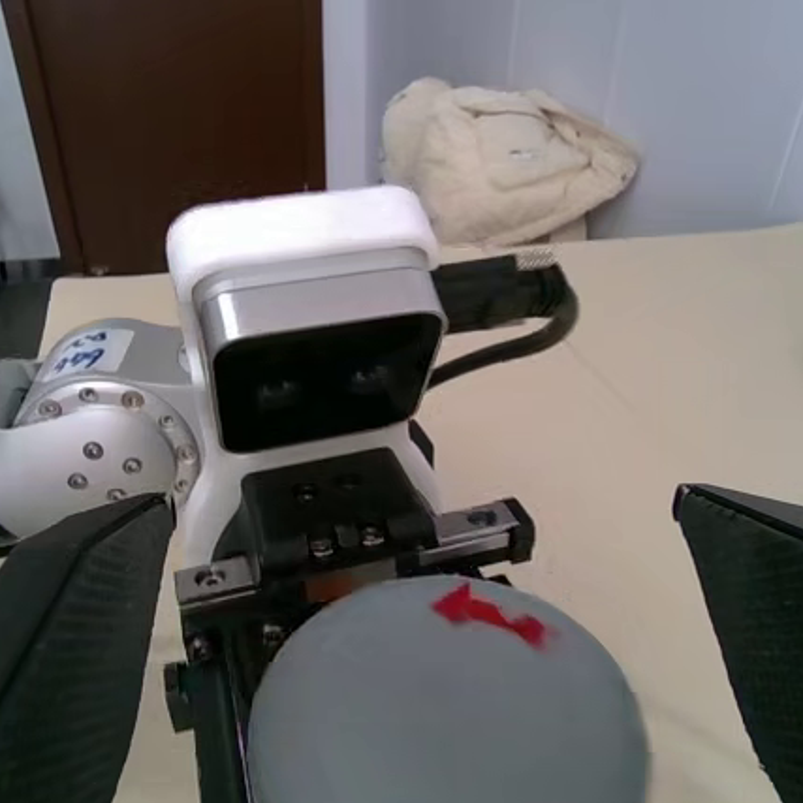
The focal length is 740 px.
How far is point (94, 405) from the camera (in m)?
0.215
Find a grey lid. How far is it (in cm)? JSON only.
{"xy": [442, 756], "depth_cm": 7.6}
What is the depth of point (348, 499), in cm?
15.5
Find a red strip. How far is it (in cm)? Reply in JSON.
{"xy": [459, 606], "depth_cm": 9.2}
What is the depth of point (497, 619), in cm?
9.1
